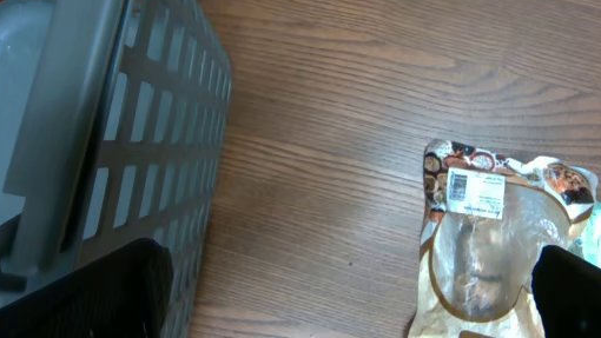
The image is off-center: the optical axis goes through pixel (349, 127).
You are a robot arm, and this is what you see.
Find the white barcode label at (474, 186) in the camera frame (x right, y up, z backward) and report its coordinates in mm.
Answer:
111, -52, -339
